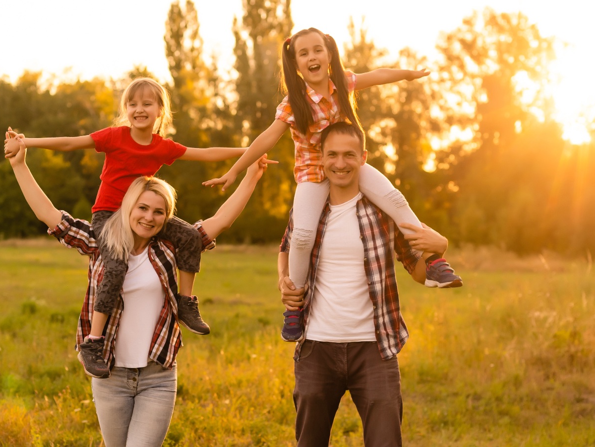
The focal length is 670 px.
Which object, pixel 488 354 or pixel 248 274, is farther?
pixel 248 274

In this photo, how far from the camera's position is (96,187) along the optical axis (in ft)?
149

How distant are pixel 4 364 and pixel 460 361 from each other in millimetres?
5690

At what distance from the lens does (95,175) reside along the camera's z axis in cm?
4506

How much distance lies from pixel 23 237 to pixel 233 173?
46033 mm

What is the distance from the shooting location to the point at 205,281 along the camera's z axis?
20949 millimetres

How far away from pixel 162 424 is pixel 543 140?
31.8 meters

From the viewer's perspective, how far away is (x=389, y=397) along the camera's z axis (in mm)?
3445

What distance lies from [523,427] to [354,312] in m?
3.82

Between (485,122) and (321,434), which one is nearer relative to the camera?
(321,434)

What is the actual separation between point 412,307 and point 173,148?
10.2m

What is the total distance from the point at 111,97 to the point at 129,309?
46.7 m

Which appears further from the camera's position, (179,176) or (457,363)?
(179,176)

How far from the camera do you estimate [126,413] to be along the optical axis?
11.8 ft

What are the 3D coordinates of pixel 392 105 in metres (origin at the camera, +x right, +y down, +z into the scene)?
(5.96, -7.39, 41.82)

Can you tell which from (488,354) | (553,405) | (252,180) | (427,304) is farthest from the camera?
(427,304)

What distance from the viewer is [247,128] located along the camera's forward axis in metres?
40.6

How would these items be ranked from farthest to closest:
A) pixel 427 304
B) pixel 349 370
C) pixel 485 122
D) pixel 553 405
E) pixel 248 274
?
pixel 485 122 > pixel 248 274 > pixel 427 304 > pixel 553 405 > pixel 349 370

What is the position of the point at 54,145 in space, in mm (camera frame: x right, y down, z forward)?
(-1347, -433, 3715)

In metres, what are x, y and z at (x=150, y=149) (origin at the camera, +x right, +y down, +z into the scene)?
(-0.87, -0.44, 3.96)

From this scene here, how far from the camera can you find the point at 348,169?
3.59 m

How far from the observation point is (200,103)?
138 feet

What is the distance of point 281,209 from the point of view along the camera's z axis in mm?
37791
